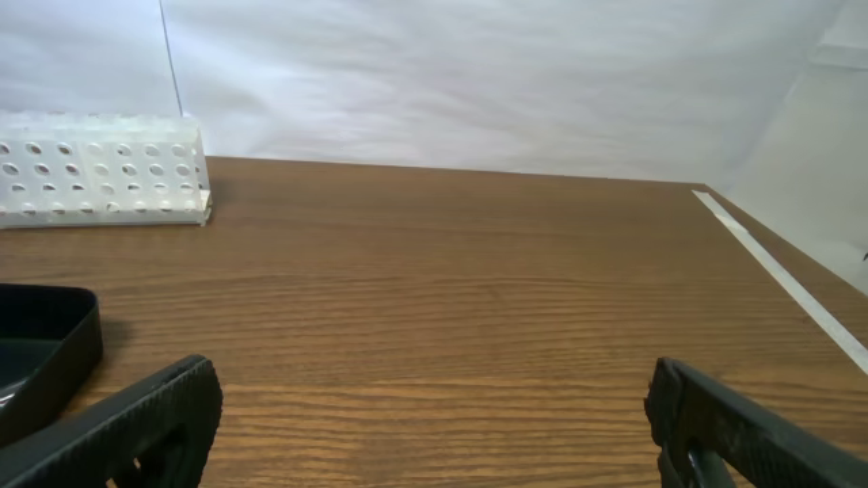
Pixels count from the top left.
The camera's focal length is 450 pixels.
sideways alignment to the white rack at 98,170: Left: 30.4 centimeters
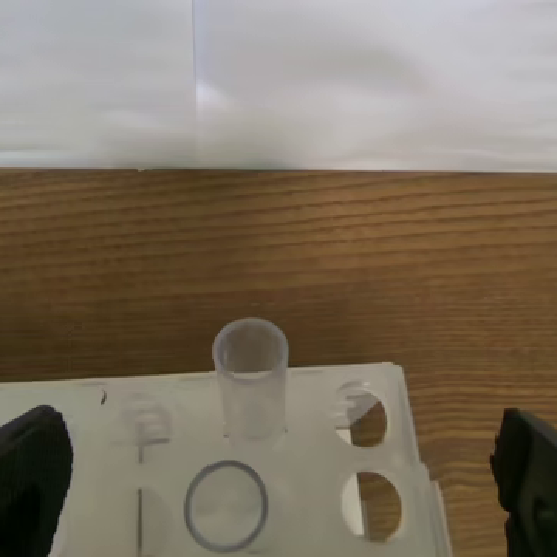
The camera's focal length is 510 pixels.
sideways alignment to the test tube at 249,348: Left: 1.1 centimeters
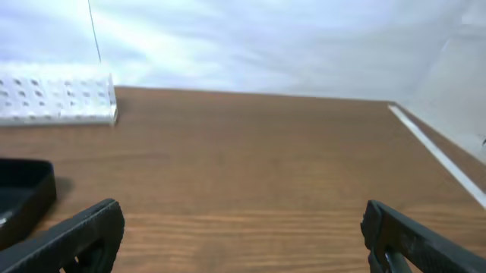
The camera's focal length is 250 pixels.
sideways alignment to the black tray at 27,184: Left: 27.0 centimeters
